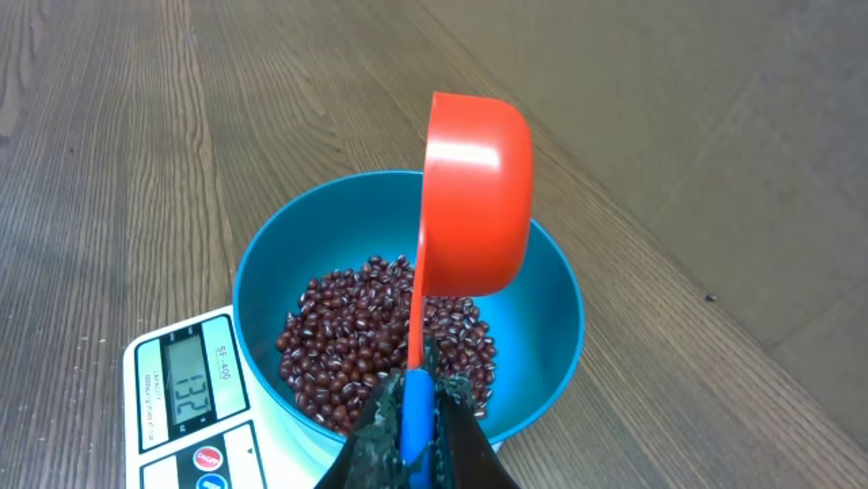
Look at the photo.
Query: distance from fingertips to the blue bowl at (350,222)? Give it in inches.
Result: ~7.7 in
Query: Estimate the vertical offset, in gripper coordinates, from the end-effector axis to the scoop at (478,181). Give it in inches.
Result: 1.6 in up
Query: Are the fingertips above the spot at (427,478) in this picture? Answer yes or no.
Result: yes
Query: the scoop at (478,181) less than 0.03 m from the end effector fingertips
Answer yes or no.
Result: no
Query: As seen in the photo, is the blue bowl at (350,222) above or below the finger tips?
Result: above
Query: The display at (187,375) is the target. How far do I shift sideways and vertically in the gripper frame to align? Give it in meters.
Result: 0.142 m left, 0.105 m down
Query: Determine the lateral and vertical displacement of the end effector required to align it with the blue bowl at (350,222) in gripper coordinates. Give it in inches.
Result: 2.0 in left, 1.3 in down
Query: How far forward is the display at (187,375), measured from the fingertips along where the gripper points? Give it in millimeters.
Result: ~127 mm
